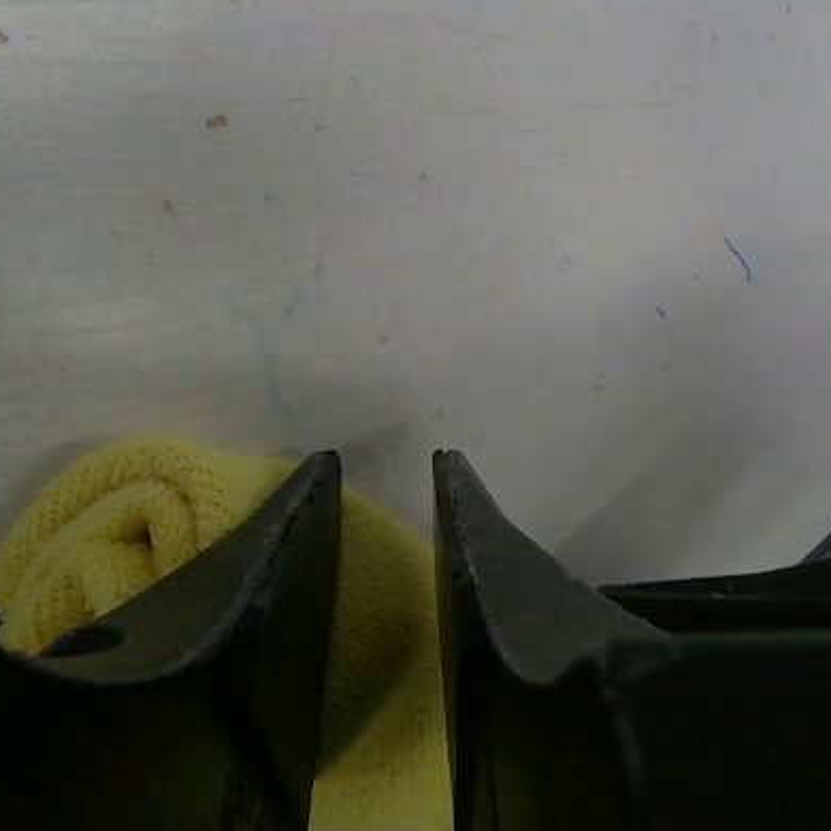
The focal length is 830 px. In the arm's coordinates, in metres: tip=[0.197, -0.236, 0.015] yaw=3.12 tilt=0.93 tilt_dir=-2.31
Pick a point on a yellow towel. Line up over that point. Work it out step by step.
Yellow towel: pixel (141, 506)
Spot straight below the gripper: (344, 445)
Offset right in the picture ≈ -0.045 m
Offset up in the picture ≈ 0.005 m, ignoring height (the point only appears below the landing spot because of the viewpoint)
Picture right, in the arm's axes = (cos(yaw), sin(yaw)) = (cos(3.12), sin(3.12)) = (-1.000, 0.022)
Picture up, in the arm's axes = (-sin(yaw), cos(yaw)) = (-0.022, -1.000)
Move = offset right × picture right + offset up × picture up = -0.045 × (-1.000, 0.022) + 0.005 × (-0.022, -1.000) = (0.045, -0.006) m
New position = tip + move = (0.197, -0.236) + (0.045, -0.006) = (0.242, -0.242) m
Length of the move = √(0.045² + (-0.006)²) = 0.045 m
Already lined up (within 0.02 m)? 0.045 ≥ 0.02, so no
